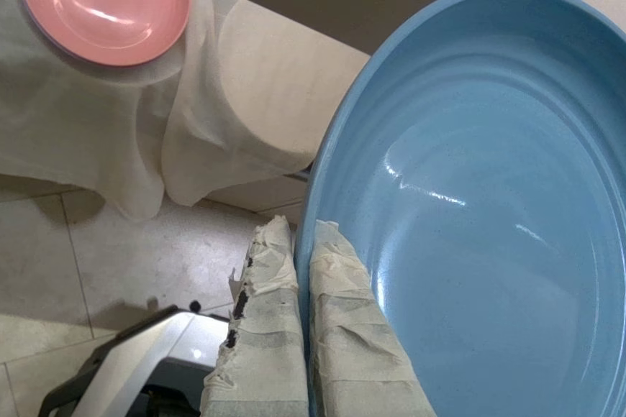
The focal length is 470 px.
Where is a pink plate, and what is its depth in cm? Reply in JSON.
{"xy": [119, 33], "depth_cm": 54.5}
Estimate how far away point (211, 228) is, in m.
1.105
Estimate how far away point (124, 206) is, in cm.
73.7
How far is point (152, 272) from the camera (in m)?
1.058
